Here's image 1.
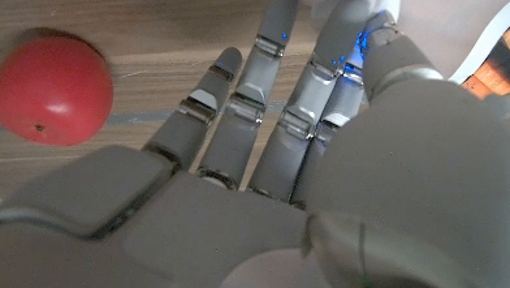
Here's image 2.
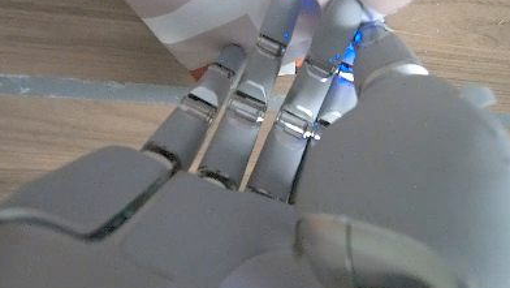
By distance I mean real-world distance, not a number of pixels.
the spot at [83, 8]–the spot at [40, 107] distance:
93 mm
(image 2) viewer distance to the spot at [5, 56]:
201 mm
